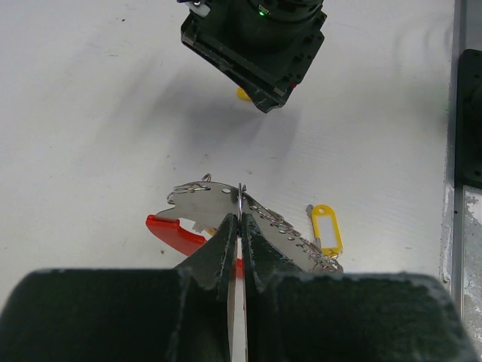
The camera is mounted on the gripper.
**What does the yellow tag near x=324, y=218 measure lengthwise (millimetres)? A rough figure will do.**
49

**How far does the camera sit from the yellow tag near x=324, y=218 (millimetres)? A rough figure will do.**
272

